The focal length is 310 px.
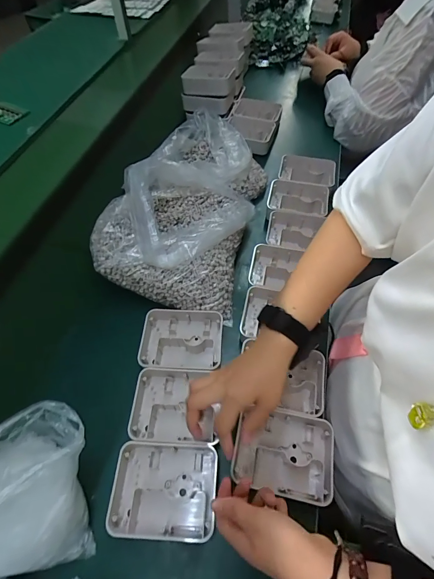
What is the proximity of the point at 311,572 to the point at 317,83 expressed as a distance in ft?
3.790

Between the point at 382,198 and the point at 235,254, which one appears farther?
the point at 235,254

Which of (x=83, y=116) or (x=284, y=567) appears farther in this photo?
(x=83, y=116)

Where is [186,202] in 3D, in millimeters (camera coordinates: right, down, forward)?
(-64, -184, 635)

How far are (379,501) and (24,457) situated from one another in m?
0.404

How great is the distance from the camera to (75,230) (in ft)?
2.338

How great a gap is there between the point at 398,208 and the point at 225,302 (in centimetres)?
32.8

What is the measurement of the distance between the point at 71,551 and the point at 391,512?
0.365 meters

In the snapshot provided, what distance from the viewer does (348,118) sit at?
776 mm

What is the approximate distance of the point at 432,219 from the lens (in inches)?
9.30

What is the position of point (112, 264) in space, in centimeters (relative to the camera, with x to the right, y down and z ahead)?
(-16.9, -4.2, 49.8)

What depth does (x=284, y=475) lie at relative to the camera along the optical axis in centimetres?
42.1

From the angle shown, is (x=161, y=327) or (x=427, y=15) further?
(x=427, y=15)

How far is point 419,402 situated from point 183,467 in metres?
0.319

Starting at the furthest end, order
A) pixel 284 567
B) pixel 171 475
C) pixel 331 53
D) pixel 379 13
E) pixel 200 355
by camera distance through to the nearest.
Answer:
pixel 379 13
pixel 331 53
pixel 200 355
pixel 171 475
pixel 284 567

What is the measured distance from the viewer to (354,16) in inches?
57.28

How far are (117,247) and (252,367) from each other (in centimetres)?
30.8

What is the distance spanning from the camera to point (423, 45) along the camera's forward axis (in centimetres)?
62.1

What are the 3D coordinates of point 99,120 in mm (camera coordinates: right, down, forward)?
(-426, -616, 1102)

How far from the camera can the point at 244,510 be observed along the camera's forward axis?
0.292 meters

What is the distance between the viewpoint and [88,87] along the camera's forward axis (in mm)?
1025

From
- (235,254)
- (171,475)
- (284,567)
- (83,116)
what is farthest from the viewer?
(83,116)

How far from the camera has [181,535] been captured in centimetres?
37.3
